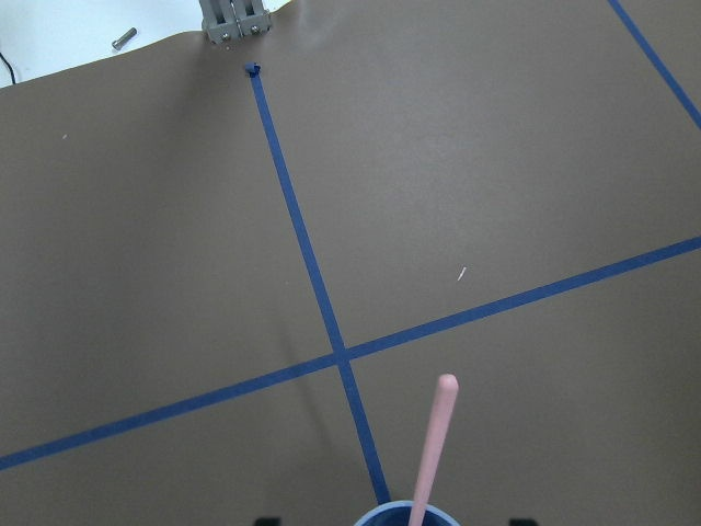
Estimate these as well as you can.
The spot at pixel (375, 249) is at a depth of 45 cm.
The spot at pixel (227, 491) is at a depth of 38 cm.
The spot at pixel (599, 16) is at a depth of 54 cm.
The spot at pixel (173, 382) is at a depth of 41 cm.
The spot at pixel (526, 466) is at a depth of 37 cm.
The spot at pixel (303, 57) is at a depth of 55 cm.
